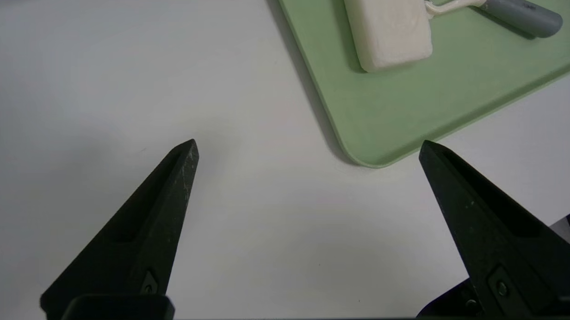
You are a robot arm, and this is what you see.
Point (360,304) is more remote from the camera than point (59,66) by 46 millimetres.
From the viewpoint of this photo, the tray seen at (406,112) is 274 millimetres away.
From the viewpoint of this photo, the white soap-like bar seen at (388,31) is 244 millimetres away.
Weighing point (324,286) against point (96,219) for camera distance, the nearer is point (96,219).
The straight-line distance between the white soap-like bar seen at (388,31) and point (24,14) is 275 millimetres.
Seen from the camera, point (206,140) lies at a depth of 239 millimetres.
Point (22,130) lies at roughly 213 millimetres from the camera.
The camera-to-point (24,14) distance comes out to 214 millimetres.
